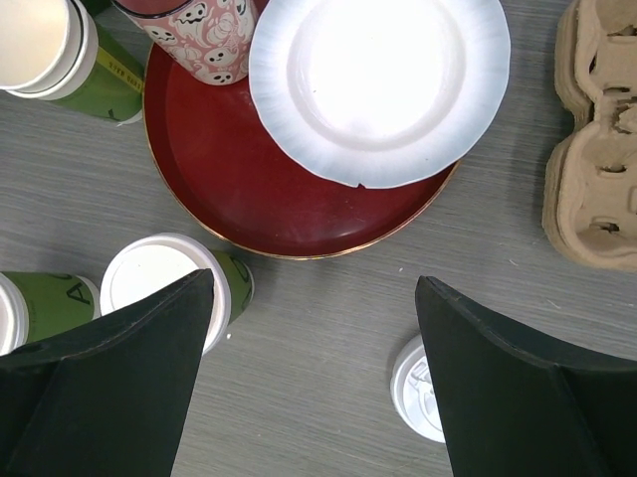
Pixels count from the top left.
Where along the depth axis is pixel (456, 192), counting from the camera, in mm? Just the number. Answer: 343
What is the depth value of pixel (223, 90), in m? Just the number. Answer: 0.374
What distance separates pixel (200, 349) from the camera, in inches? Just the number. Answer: 5.4
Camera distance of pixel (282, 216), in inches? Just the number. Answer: 14.3
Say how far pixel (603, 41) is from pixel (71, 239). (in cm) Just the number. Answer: 51.1
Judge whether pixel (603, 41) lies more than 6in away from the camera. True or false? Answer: True.
